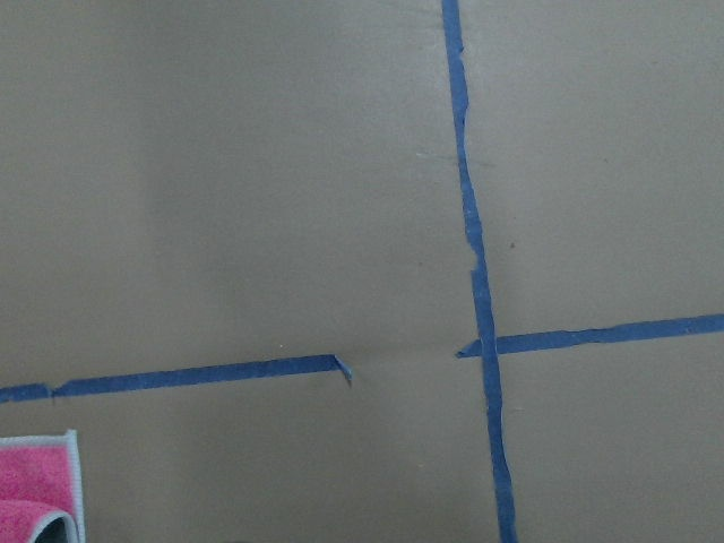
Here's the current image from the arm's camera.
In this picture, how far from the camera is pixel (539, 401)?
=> around 0.304m
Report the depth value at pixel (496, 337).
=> around 0.308m
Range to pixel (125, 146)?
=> around 0.331m
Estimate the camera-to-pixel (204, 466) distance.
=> around 0.314m
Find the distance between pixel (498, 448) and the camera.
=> around 0.304m
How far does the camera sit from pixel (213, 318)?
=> around 0.320m
